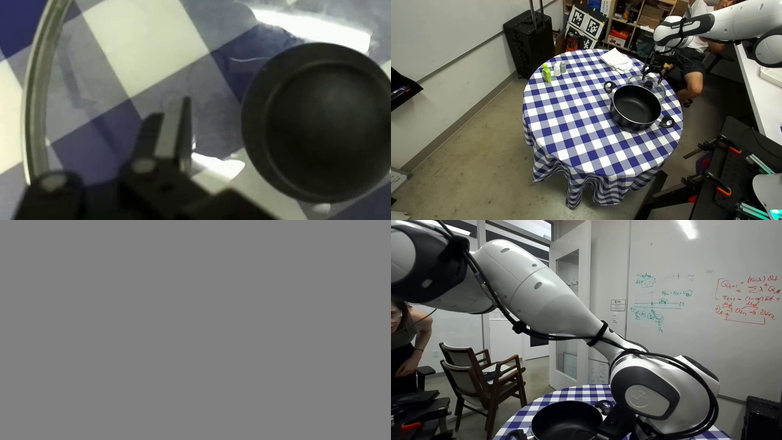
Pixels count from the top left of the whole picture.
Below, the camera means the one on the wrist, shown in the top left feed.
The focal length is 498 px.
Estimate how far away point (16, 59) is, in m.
0.222
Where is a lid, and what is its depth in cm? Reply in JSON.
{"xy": [323, 86], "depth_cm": 16.5}
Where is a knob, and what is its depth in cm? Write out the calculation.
Location: (323, 124)
Edge pixels: (322, 43), (322, 203)
Apparent span = 203 − 43 = 160 px
Actual span ≈ 5.7 cm
Depth = focal length × actual span ÷ apparent span = 498 × 5.7 ÷ 160 = 17.7 cm
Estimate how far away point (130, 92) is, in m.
0.218
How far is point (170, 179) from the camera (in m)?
0.111
